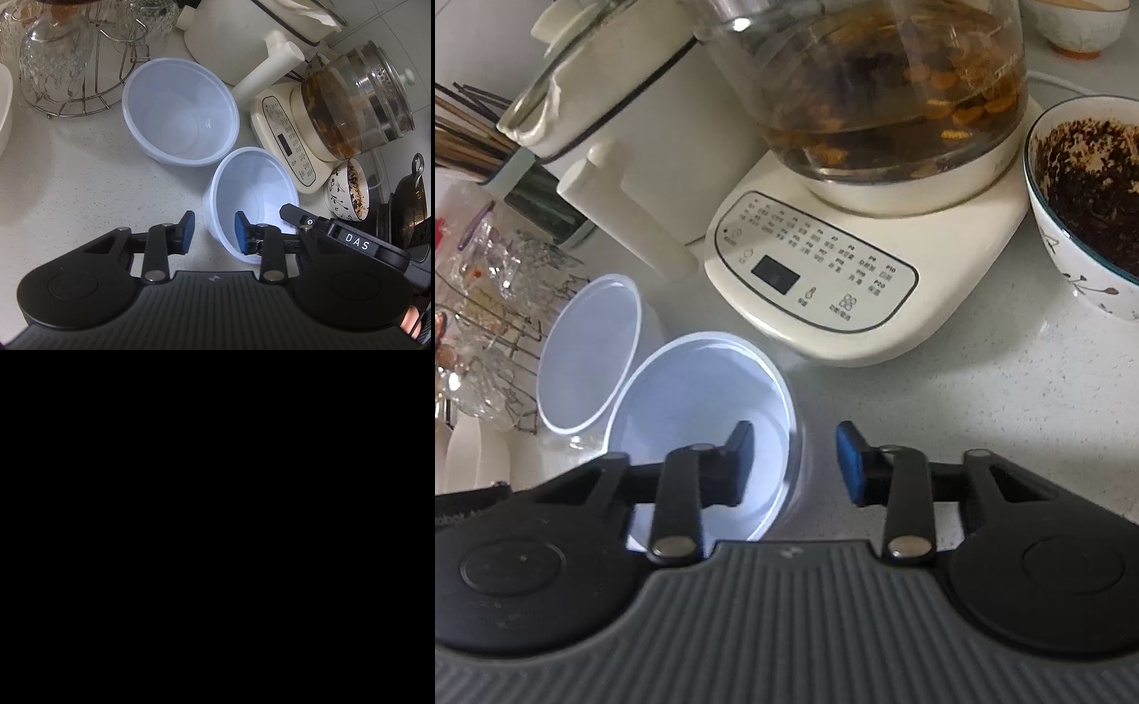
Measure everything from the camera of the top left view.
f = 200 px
The camera's distance to the dirty patterned bowl located at [347, 191] is greater than its distance to the white appliance located at [242, 35] by 3.2 inches.
In the depth comparison of the spot at pixel [347, 157] and the spot at pixel [52, 106], the closer one is the spot at pixel [52, 106].
The depth at the spot at pixel [201, 275] is 2.4 inches.
Comparing how far the spot at pixel [296, 93] and the spot at pixel [340, 78] are from the camera, the farther is the spot at pixel [296, 93].
As far as I can tell, the spot at pixel [132, 19] is 5.1 inches from the camera.
The spot at pixel [174, 140] appears at a camera distance of 8.4 inches.
